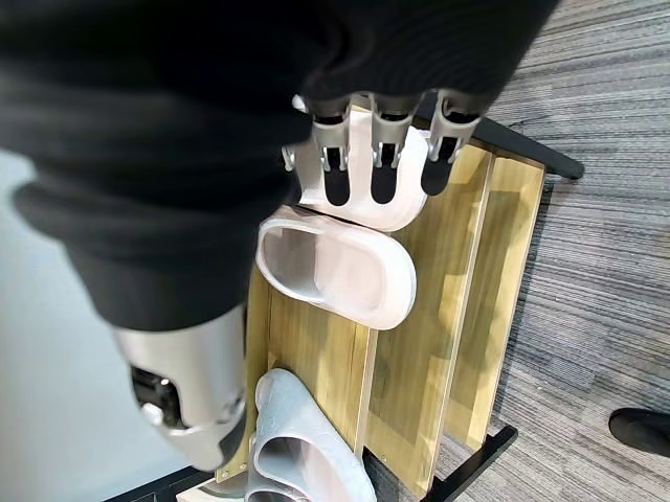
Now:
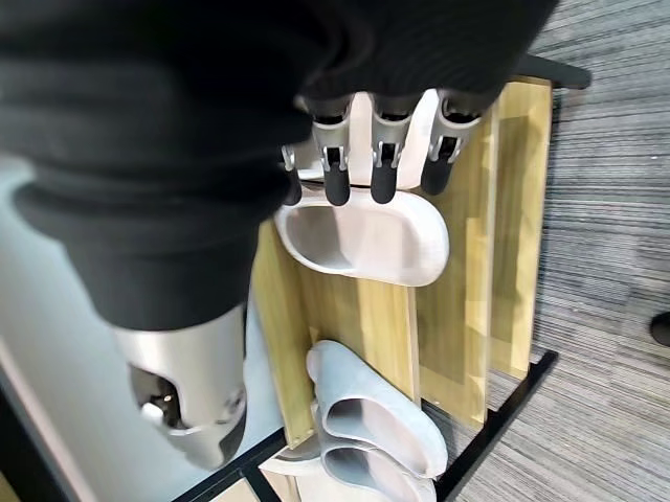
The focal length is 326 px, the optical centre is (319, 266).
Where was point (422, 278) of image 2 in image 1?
[385, 321]
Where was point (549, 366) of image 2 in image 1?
[506, 442]
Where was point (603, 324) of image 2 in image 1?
[564, 408]
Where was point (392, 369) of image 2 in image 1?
[340, 413]
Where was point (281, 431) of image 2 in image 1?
hidden
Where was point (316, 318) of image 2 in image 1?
[277, 344]
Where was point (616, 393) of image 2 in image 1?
[568, 484]
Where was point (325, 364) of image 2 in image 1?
[273, 394]
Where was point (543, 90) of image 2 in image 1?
[537, 172]
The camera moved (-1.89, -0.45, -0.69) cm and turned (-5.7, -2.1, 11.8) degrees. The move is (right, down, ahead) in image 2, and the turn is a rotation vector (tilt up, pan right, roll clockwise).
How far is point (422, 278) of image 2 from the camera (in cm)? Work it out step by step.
Same point in image 1: (385, 321)
Lens distortion: small
Corrected for the turn = (385, 321) rotated by (5.7, 2.1, -11.8) degrees = (403, 273)
Parallax in x = 403 − 422 = -19 px
Pixels from centre = 403 − 319 = 84 px
Depth = (focal length × move right − pixels from centre × move ahead) / parallax = (326 × (-1.89) − 84 × (-0.69)) / (-19) = (-616.14 − (-57.96)) / (-19) = -558.18 / (-19) = 29.4 cm
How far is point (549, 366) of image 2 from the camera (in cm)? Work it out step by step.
Same point in image 1: (506, 442)
Lens distortion: small
Corrected for the turn = (506, 442) rotated by (5.7, 2.1, -11.8) degrees = (542, 364)
Parallax in x = 542 − 549 = -7 px, too small to triangulate
Depth ≈ 63.9 cm
